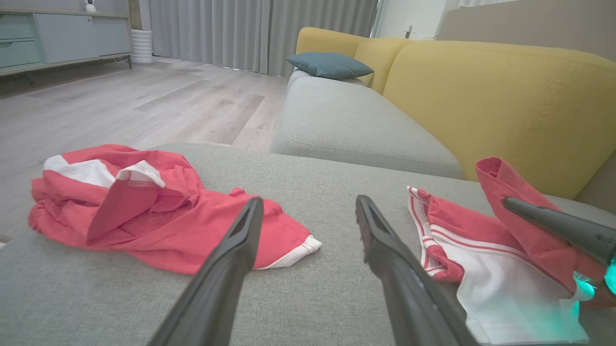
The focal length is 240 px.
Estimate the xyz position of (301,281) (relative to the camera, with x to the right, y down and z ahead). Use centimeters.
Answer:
(-0.6, 9.2, 21.9)

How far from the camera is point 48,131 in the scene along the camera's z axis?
1.091 metres

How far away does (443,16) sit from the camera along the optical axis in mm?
1520

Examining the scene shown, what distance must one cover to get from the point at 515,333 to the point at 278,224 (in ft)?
0.819

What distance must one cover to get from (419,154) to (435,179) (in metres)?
0.219

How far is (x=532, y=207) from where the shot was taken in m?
0.189

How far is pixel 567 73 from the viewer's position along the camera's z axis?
502 millimetres

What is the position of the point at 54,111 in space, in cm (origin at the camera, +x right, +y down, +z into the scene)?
(-146.8, -41.8, 127.9)

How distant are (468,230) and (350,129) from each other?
18.86 inches

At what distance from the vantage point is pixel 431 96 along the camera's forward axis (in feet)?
3.183

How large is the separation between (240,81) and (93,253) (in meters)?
2.820

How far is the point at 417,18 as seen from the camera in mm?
1887

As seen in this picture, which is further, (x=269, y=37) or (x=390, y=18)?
(x=269, y=37)

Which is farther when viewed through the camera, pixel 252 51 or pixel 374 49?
pixel 252 51

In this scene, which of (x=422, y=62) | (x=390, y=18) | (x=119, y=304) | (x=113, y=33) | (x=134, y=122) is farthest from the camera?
(x=390, y=18)

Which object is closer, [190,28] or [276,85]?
[276,85]

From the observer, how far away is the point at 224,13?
10.004 feet

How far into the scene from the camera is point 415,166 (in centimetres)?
64.7

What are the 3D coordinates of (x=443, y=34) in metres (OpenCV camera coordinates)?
(0.888, -0.983, 1.502)

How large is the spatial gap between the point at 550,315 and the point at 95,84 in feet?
8.710

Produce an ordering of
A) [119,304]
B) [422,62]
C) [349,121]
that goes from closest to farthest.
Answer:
1. [119,304]
2. [349,121]
3. [422,62]

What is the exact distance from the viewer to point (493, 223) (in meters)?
0.264

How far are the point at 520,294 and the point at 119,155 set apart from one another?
48.2 centimetres
